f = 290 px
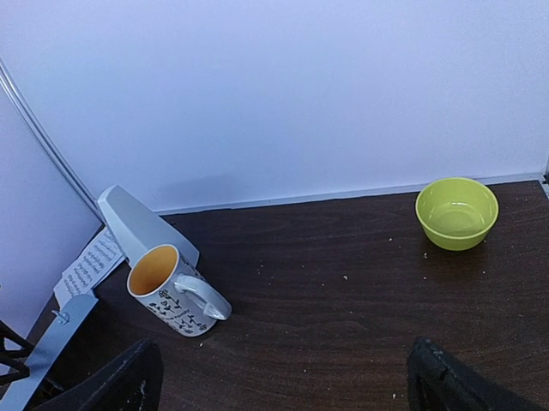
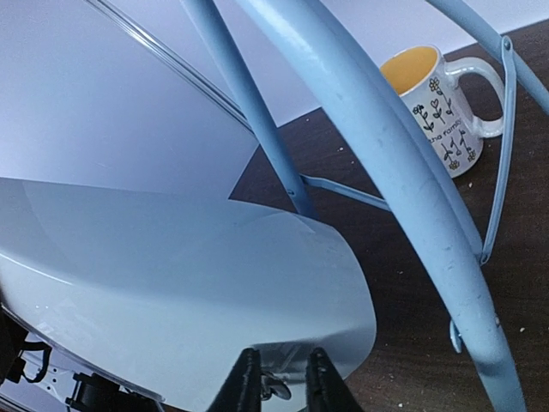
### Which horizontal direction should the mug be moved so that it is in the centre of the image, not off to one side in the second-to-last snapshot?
right

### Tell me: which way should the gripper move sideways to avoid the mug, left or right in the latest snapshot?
left

